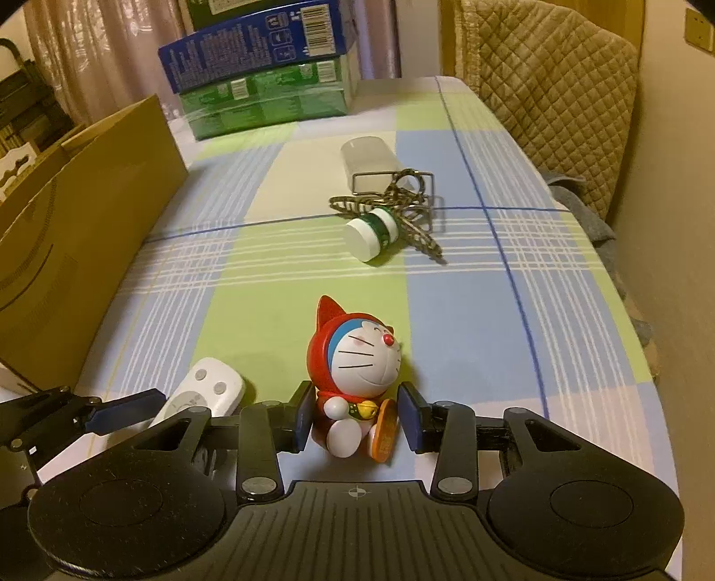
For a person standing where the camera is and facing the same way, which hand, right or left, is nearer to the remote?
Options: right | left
left
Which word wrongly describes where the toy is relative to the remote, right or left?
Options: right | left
left
